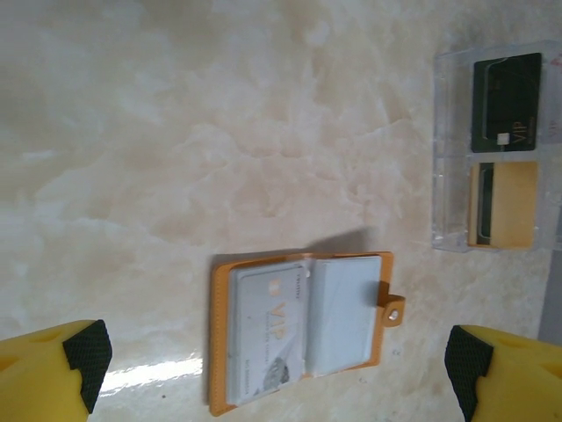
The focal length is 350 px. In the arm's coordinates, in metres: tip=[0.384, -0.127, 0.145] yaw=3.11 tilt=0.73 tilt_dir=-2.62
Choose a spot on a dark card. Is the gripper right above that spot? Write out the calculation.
Dark card: pixel (506, 88)
Going straight down, the gripper lands at: (139, 255)
Error right in the picture ≈ 0.321 m
Error up in the picture ≈ 0.131 m
Picture right, in the arm's axes = (cos(yaw), sin(yaw)) = (cos(3.11), sin(3.11)) = (-1.000, 0.032)
Picture up, in the arm's axes = (-sin(yaw), cos(yaw)) = (-0.032, -1.000)
Move = error right × picture right + error up × picture up = 0.321 × (-1.000, 0.032) + 0.131 × (-0.032, -1.000) = (-0.325, -0.121) m
Goal = tip + move = (0.384, -0.127) + (-0.325, -0.121) = (0.059, -0.248) m
Distance to move = √((-0.325)² + (-0.121)²) = 0.347 m
Lined up (within 0.02 m)? 0.347 ≥ 0.02, so no
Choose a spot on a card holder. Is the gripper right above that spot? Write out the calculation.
Card holder: pixel (338, 316)
Going straight down, the gripper lands at: (139, 255)
Error right in the picture ≈ 0.146 m
Error up in the picture ≈ -0.064 m
Picture right, in the arm's axes = (cos(yaw), sin(yaw)) = (cos(3.11), sin(3.11)) = (-1.000, 0.032)
Picture up, in the arm's axes = (-sin(yaw), cos(yaw)) = (-0.032, -1.000)
Move = error right × picture right + error up × picture up = 0.146 × (-1.000, 0.032) + (-0.064) × (-0.032, -1.000) = (-0.144, 0.069) m
Goal = tip + move = (0.384, -0.127) + (-0.144, 0.069) = (0.240, -0.058) m
Distance to move = √((-0.144)² + 0.069²) = 0.160 m
Lined up (within 0.02 m)? 0.160 ≥ 0.02, so no
